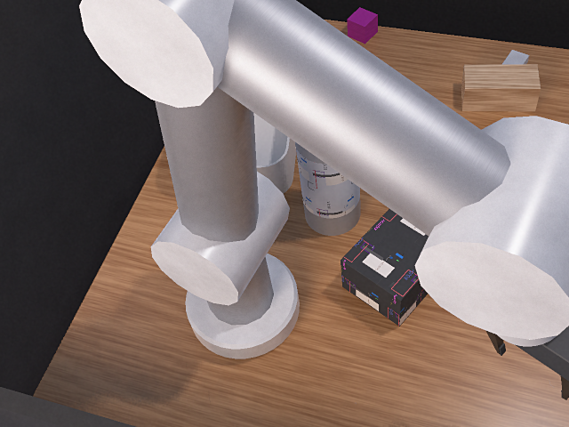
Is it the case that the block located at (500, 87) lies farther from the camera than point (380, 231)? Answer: Yes.
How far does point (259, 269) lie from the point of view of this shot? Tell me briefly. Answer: Close to 32.0 in.
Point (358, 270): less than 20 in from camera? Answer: No.
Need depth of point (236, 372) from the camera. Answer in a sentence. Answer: I'd say 34.6 in.
